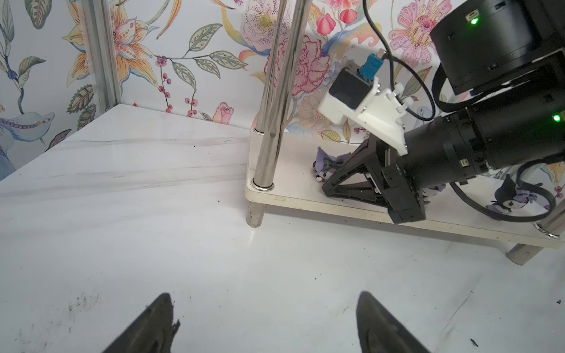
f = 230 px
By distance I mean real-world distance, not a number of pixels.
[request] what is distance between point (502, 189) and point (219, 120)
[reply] 23.0 inches
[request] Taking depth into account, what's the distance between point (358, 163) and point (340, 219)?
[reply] 6.3 inches
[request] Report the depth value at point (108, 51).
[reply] 19.1 inches
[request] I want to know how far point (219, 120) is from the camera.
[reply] 24.1 inches
